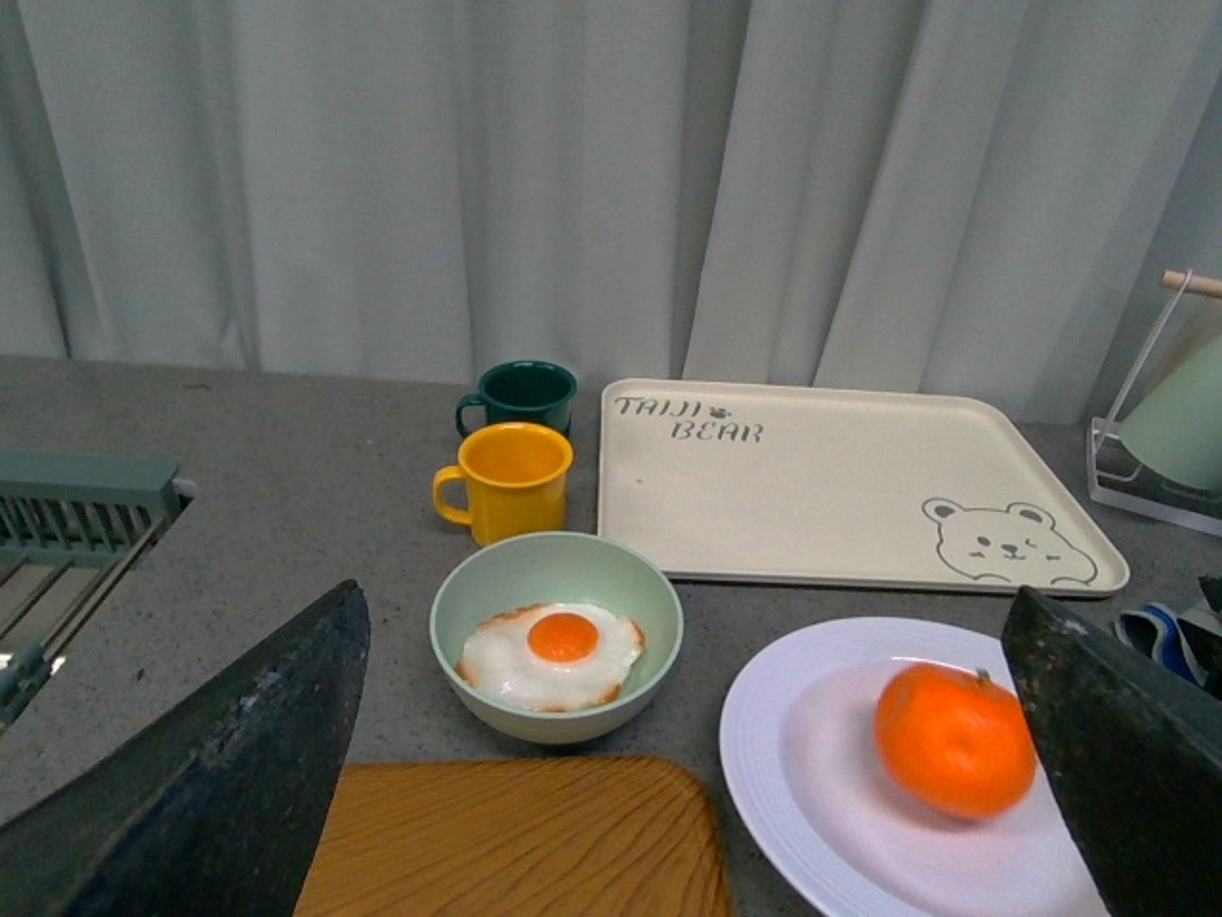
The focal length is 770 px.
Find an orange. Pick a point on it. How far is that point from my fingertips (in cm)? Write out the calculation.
Where the fingertips would meet: pixel (687, 608), depth ≈ 10.2 cm
Orange: pixel (951, 736), depth ≈ 35.0 cm
Forward = object depth − fingertip depth = 35.0 − 10.2 = 24.8 cm
Right of the fingertips ≈ 14.8 cm
Down from the fingertips ≈ 10.5 cm
Distance = √(forward² + right² + down²) = √(24.8² + 14.8² + 10.5²) = 30.7 cm
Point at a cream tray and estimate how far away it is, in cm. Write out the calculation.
Location: (728, 478)
Opposite edges: (600, 476), (1073, 499)
Size in the image = √((1073 − 600)² + (499 − 476)²) = 474 px
True size ≈ 38.4 cm
Distance from the camera = focal length × true size / size in the image = 770 × 38.4 / 474 = 62.4 cm
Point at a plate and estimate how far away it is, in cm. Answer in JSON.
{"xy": [860, 849], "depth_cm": 36.1}
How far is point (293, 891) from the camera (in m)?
0.08
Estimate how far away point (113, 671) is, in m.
0.43
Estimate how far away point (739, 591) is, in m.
0.52
